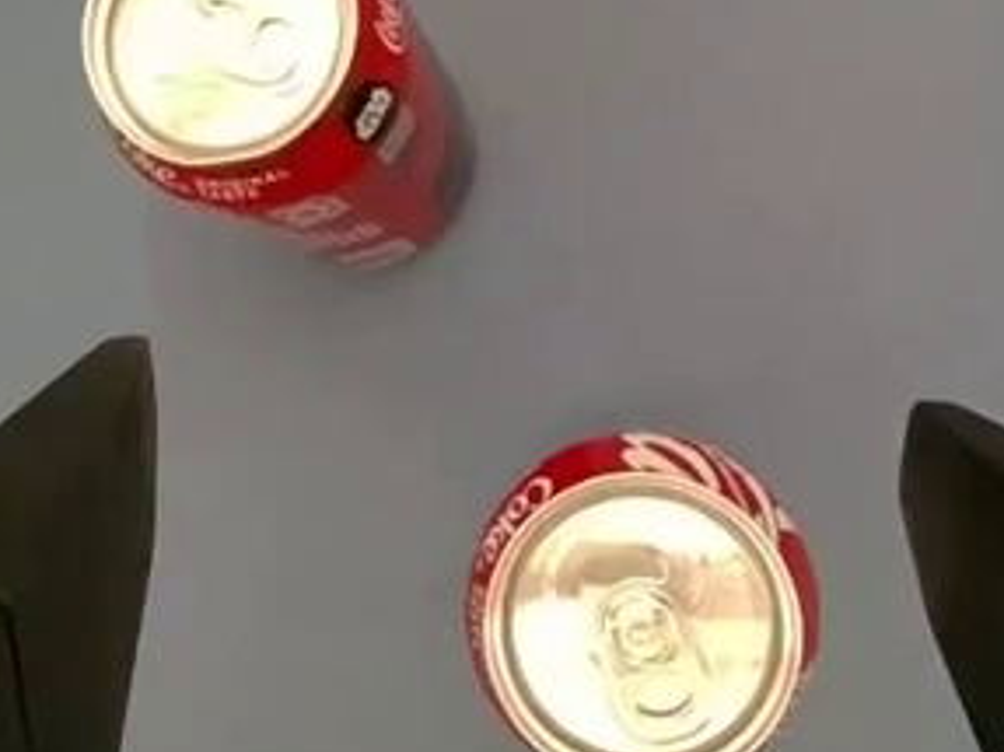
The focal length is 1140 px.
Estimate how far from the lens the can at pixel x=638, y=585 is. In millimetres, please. 190 mm.
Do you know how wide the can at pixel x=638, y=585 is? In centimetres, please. 5.9 cm.
